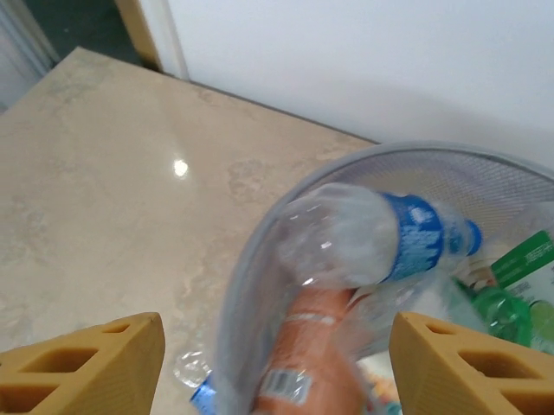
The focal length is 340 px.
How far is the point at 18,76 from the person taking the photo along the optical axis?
686 mm

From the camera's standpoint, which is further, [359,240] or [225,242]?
[225,242]

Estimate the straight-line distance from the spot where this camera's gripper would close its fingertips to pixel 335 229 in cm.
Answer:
8.3

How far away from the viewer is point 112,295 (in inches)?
18.31

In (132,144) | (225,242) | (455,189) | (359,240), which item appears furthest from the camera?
(132,144)

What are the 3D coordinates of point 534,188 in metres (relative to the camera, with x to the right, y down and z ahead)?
(0.173, -0.011, 0.226)

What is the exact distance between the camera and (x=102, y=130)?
24.00 inches

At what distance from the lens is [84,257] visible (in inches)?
19.38

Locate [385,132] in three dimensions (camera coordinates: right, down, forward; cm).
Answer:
(18.9, -12.4, 58.0)

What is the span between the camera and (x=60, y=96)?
25.68 inches

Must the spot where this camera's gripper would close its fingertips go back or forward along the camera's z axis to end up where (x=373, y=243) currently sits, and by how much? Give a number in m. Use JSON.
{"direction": "forward", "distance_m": 0.080}

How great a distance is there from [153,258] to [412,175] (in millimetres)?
379

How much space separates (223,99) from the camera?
0.64 meters

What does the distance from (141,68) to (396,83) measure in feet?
1.64

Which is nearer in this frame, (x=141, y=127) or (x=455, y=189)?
(x=455, y=189)

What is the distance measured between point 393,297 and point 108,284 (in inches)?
16.42

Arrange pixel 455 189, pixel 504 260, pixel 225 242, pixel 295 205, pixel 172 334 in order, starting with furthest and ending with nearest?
pixel 225 242 > pixel 172 334 > pixel 455 189 > pixel 504 260 > pixel 295 205

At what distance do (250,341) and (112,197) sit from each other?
44.2cm

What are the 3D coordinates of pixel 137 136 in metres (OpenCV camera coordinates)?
(-0.244, -0.123, 0.602)

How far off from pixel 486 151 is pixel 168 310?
15.95 inches

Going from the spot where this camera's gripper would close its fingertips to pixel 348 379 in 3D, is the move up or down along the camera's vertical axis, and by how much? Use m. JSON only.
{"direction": "down", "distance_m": 0.058}

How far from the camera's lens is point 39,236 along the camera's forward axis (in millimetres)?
509

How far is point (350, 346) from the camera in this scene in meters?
0.18

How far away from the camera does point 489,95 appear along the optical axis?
0.45m

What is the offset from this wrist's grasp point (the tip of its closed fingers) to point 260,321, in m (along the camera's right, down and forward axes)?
(-0.009, 0.032, 0.099)

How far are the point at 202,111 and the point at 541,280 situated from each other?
0.56m
